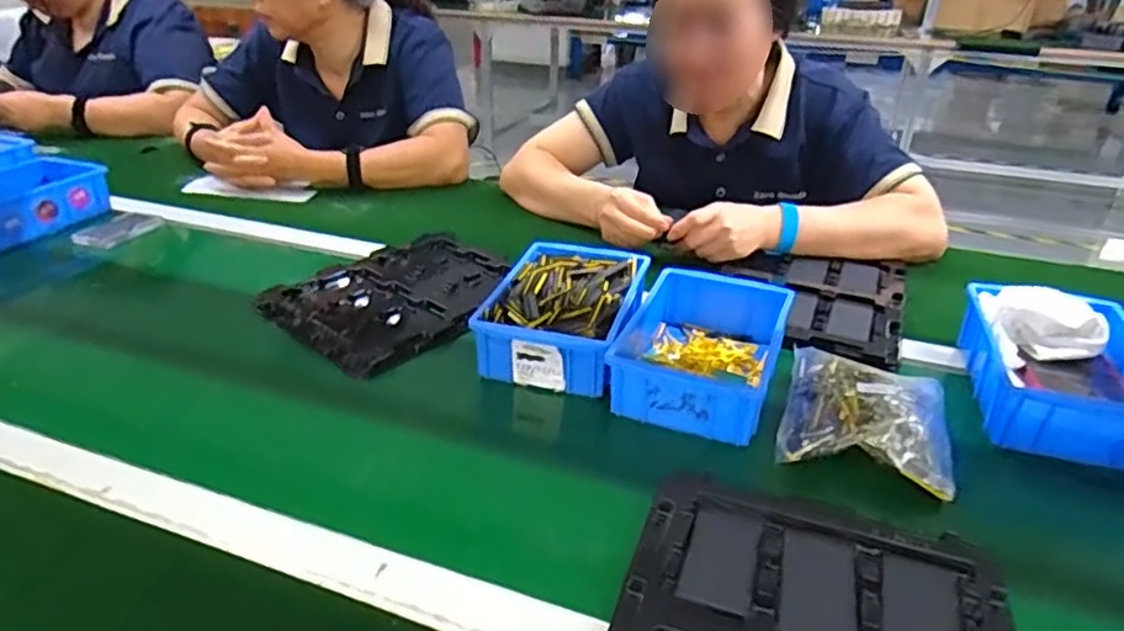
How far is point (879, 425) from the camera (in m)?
0.60
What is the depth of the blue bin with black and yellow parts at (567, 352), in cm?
75.3
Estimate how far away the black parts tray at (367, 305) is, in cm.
85.1
